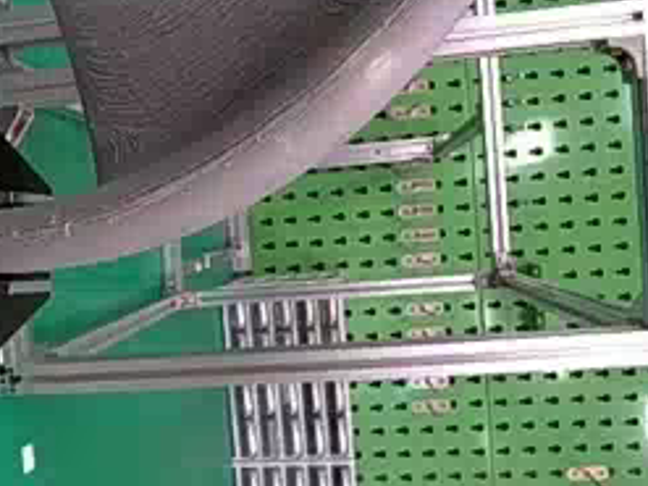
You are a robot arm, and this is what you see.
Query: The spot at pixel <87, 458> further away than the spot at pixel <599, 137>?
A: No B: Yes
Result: A
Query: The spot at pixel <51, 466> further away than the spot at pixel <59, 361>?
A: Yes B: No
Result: A
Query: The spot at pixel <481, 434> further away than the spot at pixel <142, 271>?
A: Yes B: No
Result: A
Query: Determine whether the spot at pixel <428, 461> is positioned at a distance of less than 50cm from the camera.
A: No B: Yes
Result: A
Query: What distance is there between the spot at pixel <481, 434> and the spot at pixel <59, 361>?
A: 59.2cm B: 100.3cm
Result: B
